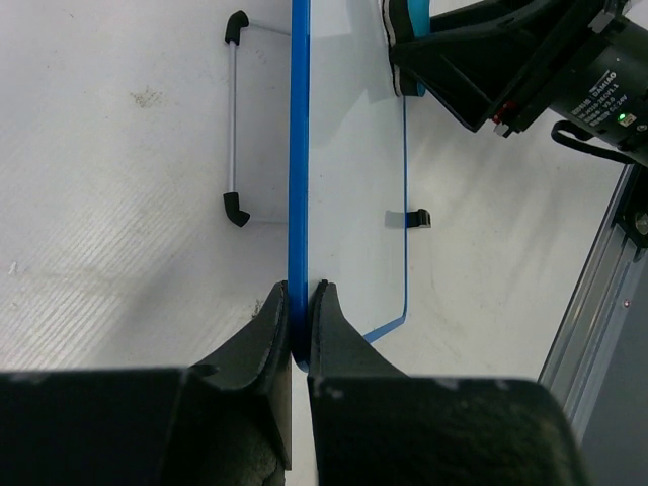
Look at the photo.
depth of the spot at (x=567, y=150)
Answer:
45.3 cm.
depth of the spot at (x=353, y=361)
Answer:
8.0 cm.
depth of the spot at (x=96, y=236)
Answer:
25.3 cm.
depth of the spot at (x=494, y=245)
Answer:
39.4 cm.
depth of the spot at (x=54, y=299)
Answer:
24.1 cm.
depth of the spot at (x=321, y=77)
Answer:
16.5 cm.
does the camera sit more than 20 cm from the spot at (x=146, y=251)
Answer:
Yes.
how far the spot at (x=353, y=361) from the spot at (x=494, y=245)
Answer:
35.6 cm.
